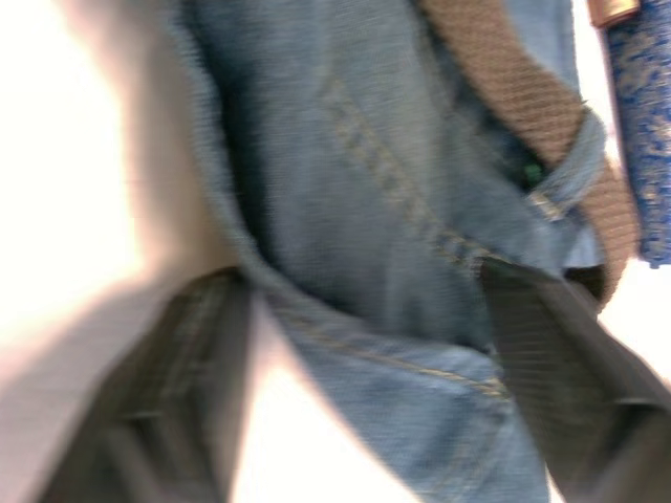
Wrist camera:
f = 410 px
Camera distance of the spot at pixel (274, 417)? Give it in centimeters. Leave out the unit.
10.1
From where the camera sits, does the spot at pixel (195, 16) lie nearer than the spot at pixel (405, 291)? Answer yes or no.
Yes
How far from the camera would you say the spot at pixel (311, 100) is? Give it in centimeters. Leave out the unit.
9.0
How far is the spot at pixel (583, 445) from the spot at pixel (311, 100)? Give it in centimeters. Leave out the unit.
8.2
